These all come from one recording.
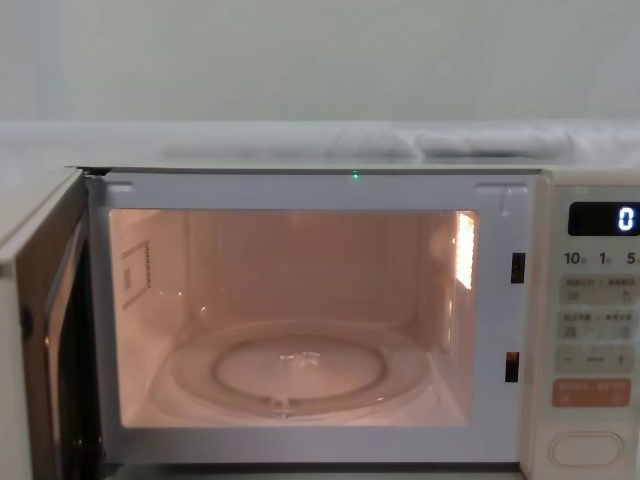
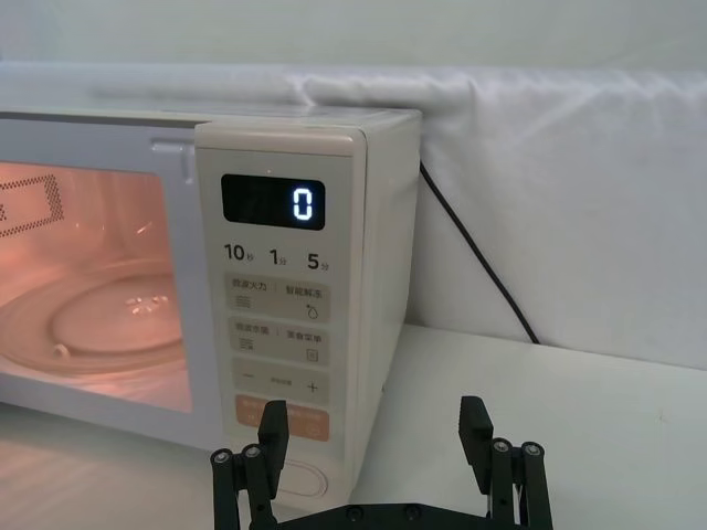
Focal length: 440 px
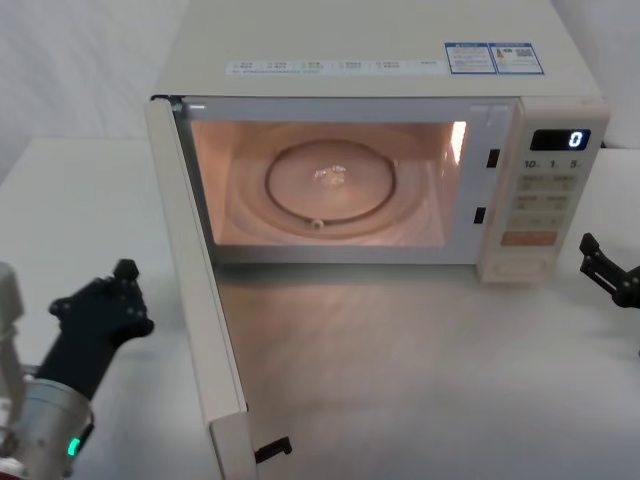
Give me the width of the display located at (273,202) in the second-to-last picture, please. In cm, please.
2.3 centimetres.
